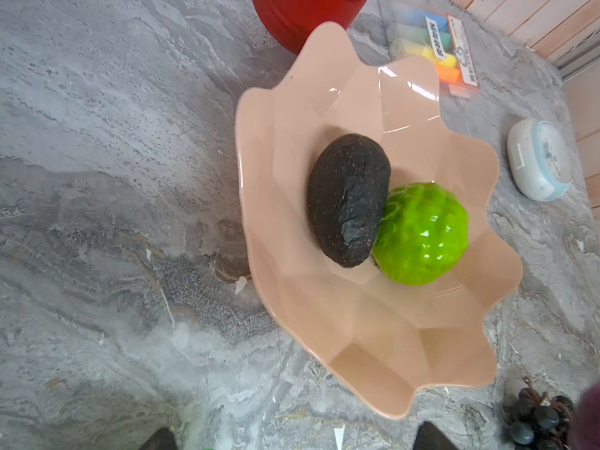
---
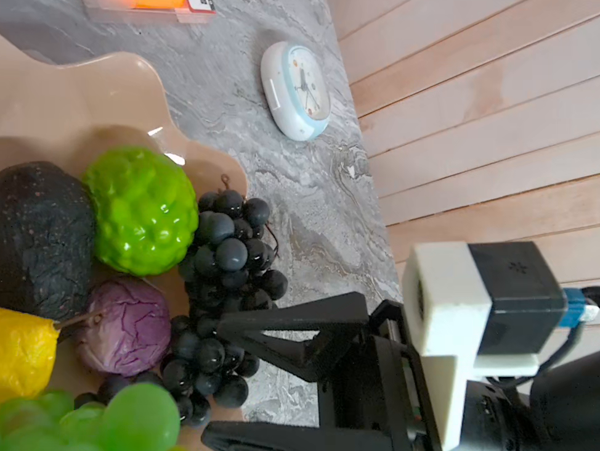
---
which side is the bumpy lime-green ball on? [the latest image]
Left.

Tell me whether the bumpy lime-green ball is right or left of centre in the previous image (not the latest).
Right.

